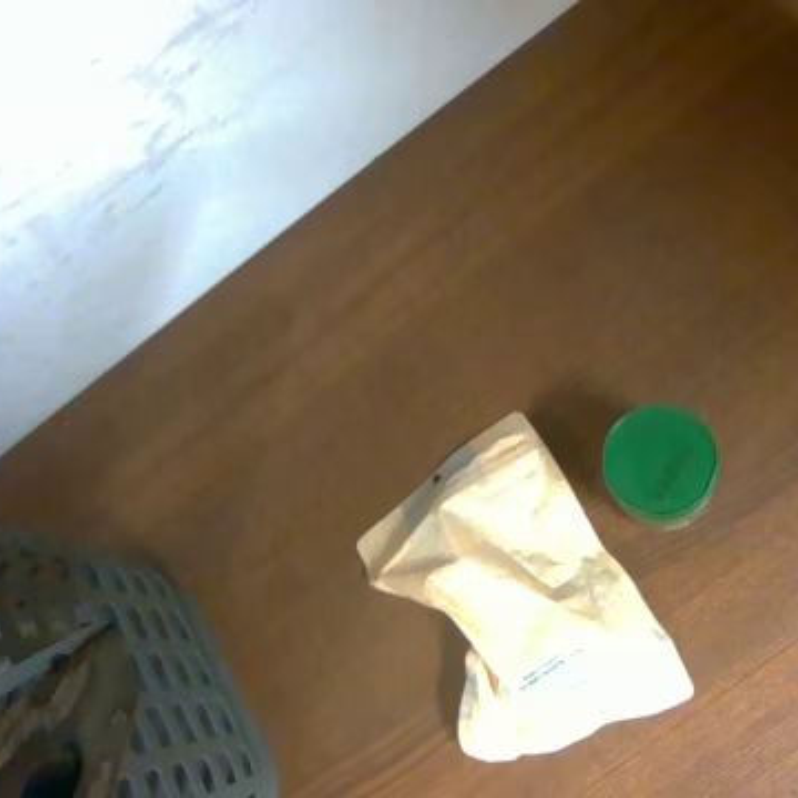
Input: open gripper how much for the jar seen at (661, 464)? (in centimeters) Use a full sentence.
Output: The physical width of the jar seen at (661, 464) comes out to 6.7 cm.
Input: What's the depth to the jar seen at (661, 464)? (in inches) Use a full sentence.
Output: The estimated depth of the jar seen at (661, 464) from the camera is 16.3 in.
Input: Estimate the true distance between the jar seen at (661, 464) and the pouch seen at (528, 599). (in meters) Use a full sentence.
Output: From the jar seen at (661, 464) to the pouch seen at (528, 599) it is 0.121 m.
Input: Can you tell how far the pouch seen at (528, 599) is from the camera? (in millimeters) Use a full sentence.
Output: In camera coordinates, the pouch seen at (528, 599) has a depth of 449 mm.
